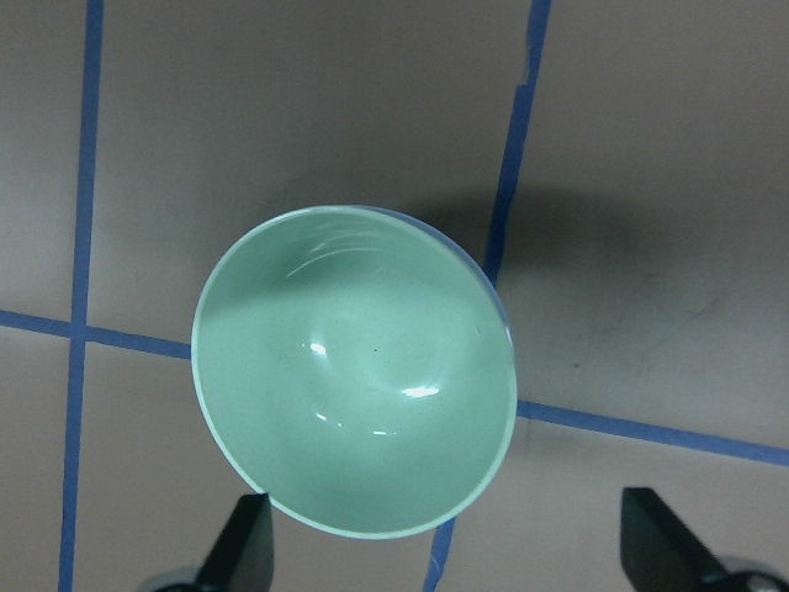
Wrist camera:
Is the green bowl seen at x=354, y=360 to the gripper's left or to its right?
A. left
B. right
A
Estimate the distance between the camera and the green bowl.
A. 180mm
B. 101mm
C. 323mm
C
